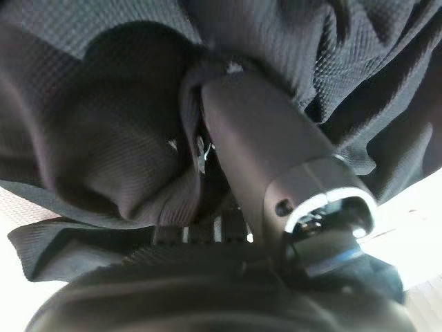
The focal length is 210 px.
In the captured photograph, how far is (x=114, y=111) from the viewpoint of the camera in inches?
3.59
